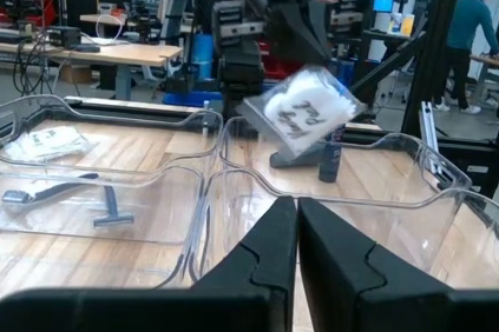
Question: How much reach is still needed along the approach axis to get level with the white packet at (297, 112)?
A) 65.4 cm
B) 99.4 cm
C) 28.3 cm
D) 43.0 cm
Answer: C)

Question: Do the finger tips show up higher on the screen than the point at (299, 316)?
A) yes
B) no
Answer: A)

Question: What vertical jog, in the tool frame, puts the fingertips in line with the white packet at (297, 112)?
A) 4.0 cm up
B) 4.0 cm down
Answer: B)

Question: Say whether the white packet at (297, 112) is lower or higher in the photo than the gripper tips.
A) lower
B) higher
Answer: B)

